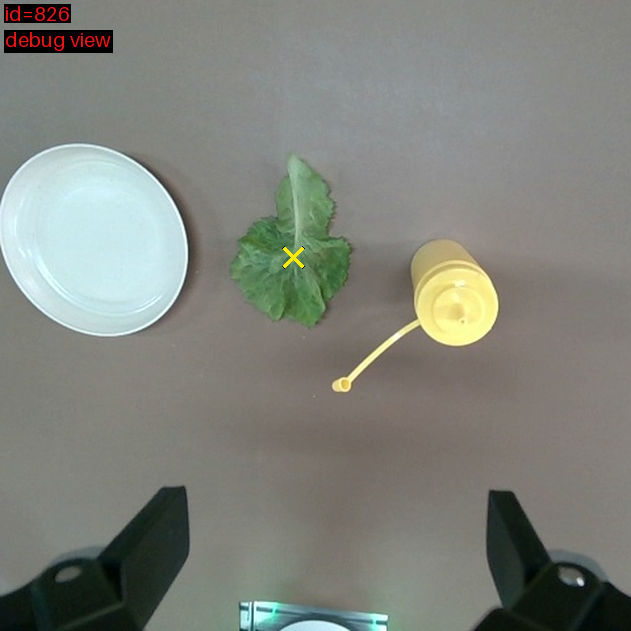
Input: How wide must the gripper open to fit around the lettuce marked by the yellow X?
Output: ~111 mm
